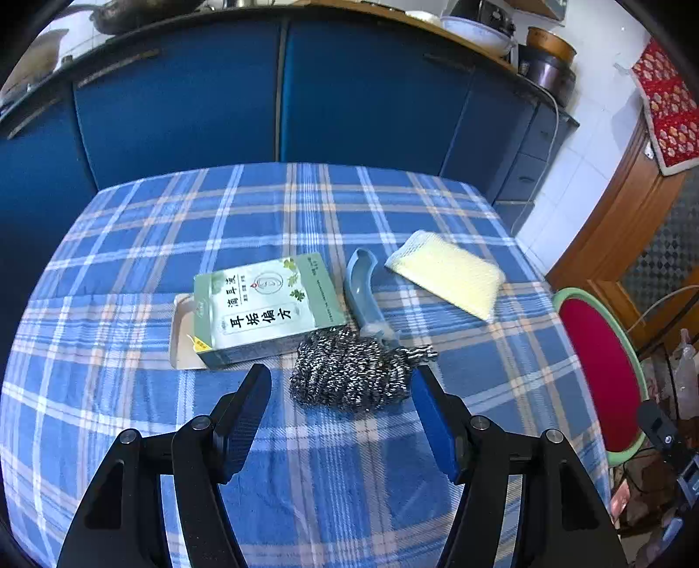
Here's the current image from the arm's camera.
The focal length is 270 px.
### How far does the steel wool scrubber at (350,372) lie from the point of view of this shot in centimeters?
12.5

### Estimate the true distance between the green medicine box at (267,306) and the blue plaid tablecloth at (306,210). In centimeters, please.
13.5

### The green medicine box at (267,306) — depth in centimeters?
14.5

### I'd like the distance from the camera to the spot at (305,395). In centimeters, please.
12.7

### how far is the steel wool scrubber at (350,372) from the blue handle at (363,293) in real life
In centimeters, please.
6.5

